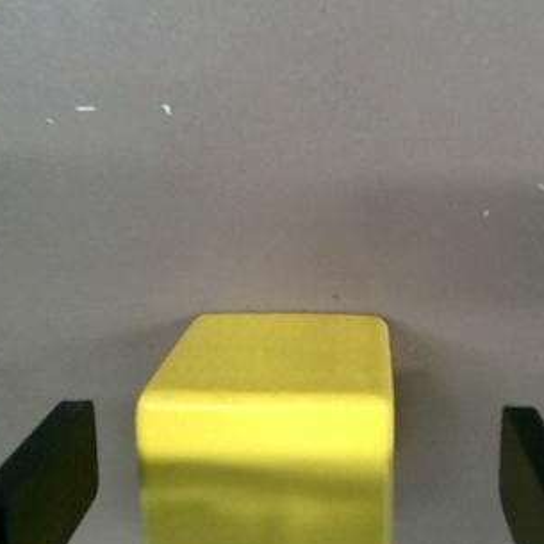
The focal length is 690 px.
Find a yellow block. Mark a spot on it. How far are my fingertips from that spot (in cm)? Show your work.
Where the fingertips would meet: pixel (304, 423), depth ≈ 16.4 cm
Yellow block: pixel (264, 420), depth ≈ 13.0 cm
Forward = object depth - fingertip depth = 13.0 - 16.4 = -3.4 cm
Right of the fingertips ≈ -0.5 cm
Down from the fingertips ≈ -1.3 cm
Total distance = √(forward² + right² + down²) = √((-3.4)² + (-0.5)² + (-1.3)²) = 3.7 cm
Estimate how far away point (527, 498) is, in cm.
12.6
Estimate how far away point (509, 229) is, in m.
0.172
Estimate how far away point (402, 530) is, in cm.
18.4
